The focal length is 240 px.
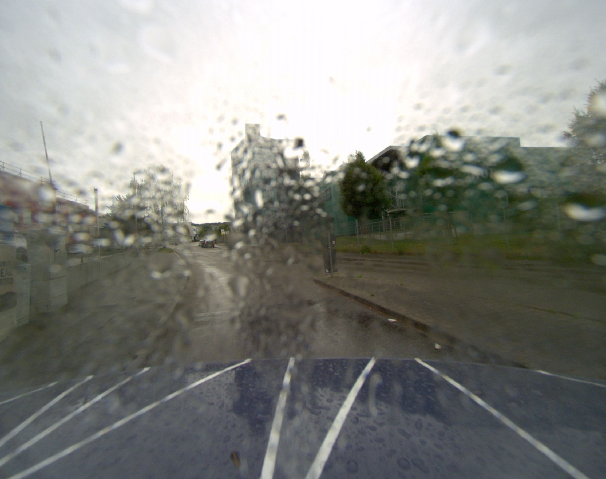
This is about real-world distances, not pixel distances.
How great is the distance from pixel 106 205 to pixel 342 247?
115 ft

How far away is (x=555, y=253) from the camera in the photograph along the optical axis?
956cm

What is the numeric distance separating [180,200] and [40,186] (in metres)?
16.2

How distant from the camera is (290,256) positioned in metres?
19.2

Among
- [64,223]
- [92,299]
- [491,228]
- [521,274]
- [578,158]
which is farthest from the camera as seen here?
[64,223]

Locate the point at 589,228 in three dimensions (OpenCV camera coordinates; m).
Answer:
(11.27, -0.46, 10.07)

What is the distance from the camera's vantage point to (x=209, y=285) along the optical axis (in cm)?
843

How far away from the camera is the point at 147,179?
35478mm

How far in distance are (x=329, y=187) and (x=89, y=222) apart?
44852mm

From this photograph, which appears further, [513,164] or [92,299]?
[513,164]

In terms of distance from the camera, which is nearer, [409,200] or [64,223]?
[409,200]

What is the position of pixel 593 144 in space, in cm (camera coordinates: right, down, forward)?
(1296, -424, 1138)

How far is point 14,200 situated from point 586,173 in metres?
47.0

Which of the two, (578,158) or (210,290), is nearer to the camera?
(210,290)

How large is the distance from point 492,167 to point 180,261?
24.4m

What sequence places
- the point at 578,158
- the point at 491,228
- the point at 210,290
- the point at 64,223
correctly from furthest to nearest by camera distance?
the point at 64,223, the point at 491,228, the point at 578,158, the point at 210,290

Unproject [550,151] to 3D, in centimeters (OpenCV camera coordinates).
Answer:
(1974, -702, 2023)

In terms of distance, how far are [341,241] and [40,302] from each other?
754 inches

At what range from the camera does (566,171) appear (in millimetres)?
12381

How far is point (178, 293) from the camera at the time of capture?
6592 millimetres

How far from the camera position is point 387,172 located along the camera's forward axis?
90.4 feet

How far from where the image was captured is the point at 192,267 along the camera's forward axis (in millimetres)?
14212

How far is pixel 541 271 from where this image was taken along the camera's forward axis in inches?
332
